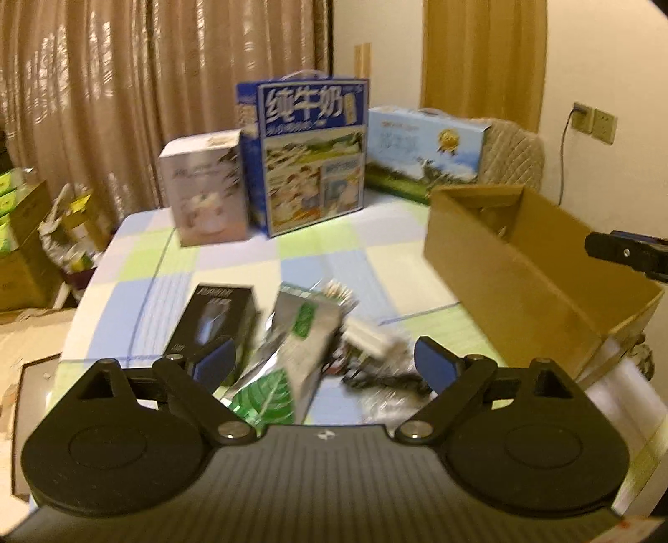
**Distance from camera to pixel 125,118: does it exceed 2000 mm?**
No.

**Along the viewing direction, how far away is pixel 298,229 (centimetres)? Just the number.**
59.1

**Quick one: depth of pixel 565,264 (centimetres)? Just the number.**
41.2

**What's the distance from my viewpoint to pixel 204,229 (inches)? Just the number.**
20.7

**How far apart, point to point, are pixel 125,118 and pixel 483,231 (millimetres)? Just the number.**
1575

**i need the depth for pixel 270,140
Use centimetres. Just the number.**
46.6

